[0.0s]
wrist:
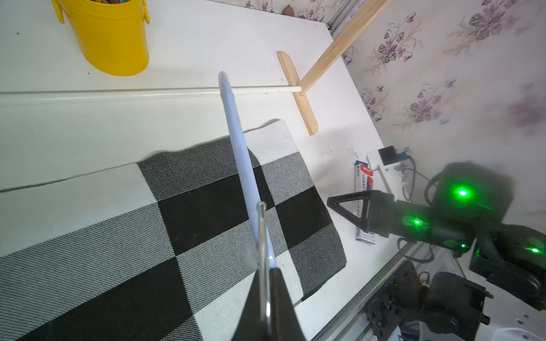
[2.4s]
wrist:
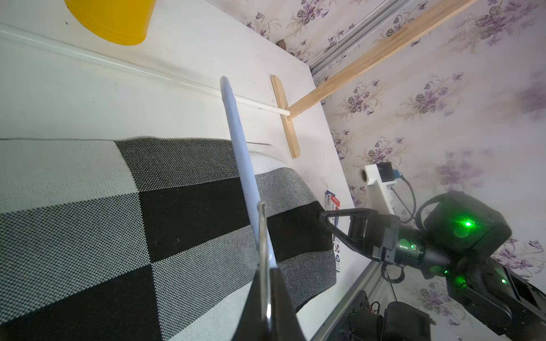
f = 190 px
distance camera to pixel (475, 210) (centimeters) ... 26.2
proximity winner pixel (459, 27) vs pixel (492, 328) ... pixel (492, 328)
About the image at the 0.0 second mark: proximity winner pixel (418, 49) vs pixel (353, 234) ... pixel (353, 234)
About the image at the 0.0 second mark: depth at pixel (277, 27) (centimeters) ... 54.6
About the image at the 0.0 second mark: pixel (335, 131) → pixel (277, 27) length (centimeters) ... 32.6
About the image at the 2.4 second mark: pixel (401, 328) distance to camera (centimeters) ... 37.6
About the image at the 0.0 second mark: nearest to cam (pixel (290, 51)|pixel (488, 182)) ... pixel (488, 182)
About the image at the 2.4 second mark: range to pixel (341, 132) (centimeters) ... 78.0
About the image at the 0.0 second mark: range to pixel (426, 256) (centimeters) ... 54.4
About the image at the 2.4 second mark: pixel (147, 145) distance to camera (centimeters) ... 24.3
